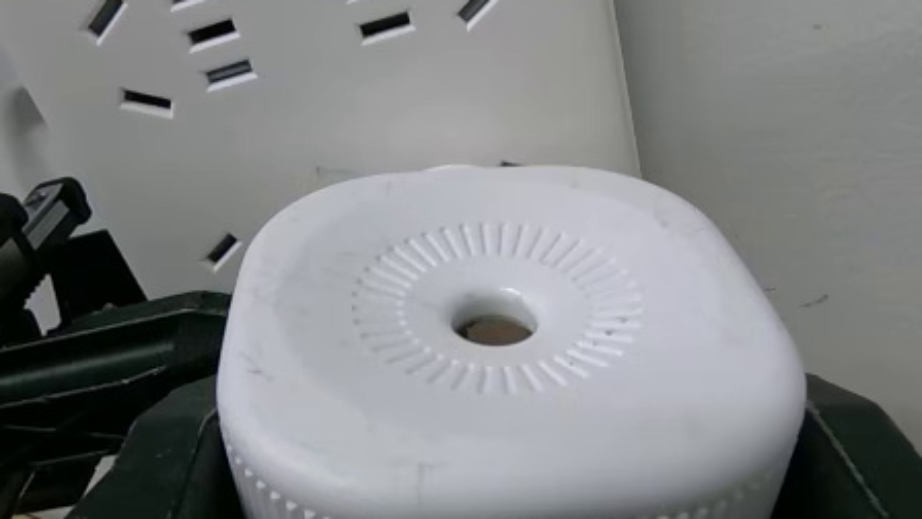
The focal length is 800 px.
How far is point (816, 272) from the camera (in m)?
0.16
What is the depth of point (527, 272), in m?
0.09
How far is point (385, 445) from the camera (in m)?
0.07
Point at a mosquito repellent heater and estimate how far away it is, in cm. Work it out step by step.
Position in the image: (497, 425)
Endpoints: (233, 480), (783, 480)
Size in pixels = 783 - 233 = 550 px
Real size: about 4.9 cm
Distance = focal length * real size / size in pixels = 800 * 4.9 / 550 = 7.1 cm
